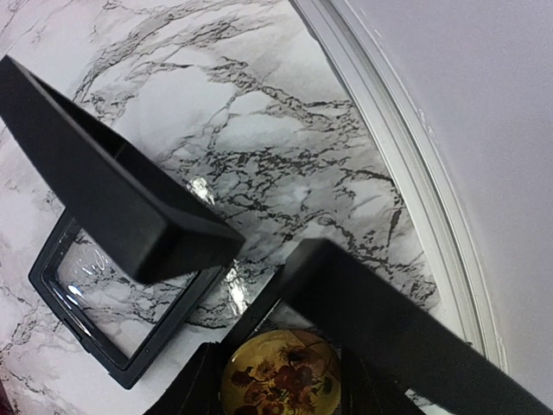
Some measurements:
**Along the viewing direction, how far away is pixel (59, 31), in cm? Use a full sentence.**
Pixel (59, 31) lies at roughly 13.5cm from the camera.

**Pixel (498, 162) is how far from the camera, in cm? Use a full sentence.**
Along the camera's viewing axis, pixel (498, 162) is 11.4cm out.

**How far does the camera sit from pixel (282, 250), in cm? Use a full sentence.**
In camera coordinates, pixel (282, 250) has a depth of 11.0cm.

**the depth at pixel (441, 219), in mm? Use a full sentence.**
In camera coordinates, pixel (441, 219) has a depth of 114mm.

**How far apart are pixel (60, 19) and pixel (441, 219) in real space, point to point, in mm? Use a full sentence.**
The 3D distance between pixel (60, 19) and pixel (441, 219) comes to 251mm.

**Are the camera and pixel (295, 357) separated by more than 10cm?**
no

